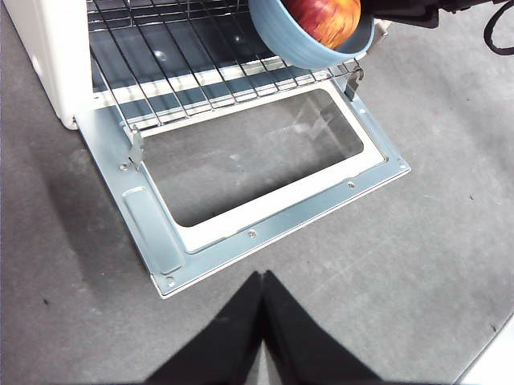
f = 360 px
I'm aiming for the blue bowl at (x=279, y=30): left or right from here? right
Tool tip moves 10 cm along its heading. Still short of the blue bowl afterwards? yes
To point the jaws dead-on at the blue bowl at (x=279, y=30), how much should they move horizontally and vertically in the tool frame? 1.2 cm right, 9.2 cm up
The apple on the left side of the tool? no
